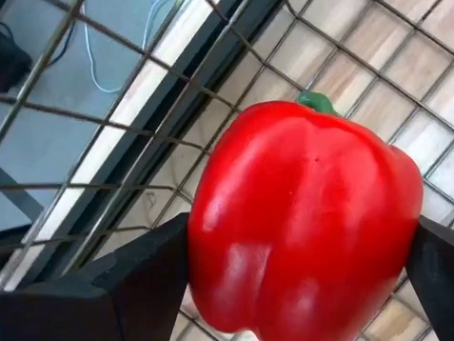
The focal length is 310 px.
(1) Judging by the camera view, is the green stem @ (317,101) farther away than 80 mm from the gripper's fingertips, straight-line? Return a boolean.
Solution: false
(2) In the wrist camera's frame, what's the left/right, up/down and forward/back translation from the green stem @ (317,101) to the red bell pepper @ (306,217)? [mm]
Solution: left by 8 mm, down by 39 mm and back by 31 mm
